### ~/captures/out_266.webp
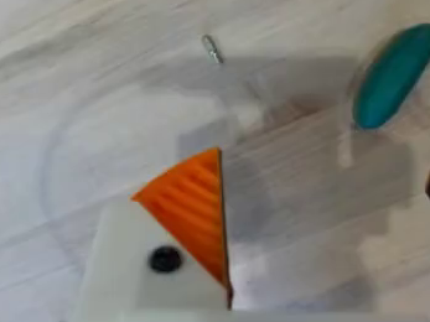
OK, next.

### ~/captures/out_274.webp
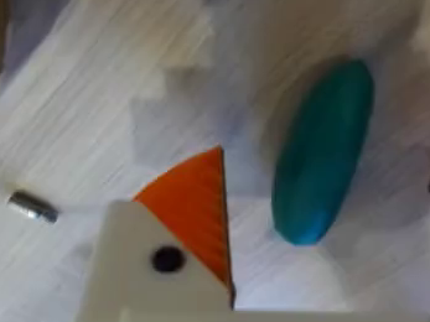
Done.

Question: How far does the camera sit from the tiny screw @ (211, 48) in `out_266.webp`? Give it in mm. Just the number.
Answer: 361

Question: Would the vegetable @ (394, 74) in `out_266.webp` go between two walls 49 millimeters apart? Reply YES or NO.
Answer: YES

